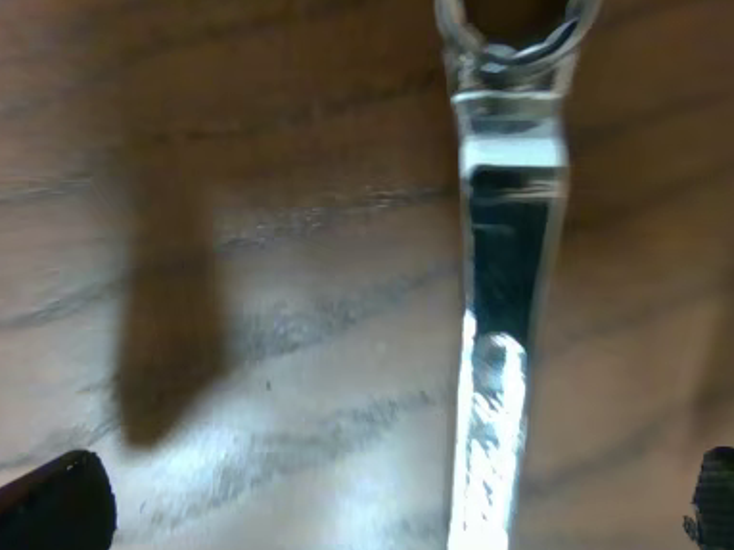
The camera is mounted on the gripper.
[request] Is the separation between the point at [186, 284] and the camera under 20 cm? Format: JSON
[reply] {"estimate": true}
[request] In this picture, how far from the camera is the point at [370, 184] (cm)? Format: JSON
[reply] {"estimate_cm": 8.6}
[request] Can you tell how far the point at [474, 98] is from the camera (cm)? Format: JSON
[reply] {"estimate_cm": 7.3}
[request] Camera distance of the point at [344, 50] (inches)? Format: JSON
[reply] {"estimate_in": 3.1}
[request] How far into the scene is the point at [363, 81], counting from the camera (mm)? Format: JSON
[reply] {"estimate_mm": 80}
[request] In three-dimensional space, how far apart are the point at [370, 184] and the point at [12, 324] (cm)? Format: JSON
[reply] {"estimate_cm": 6.0}
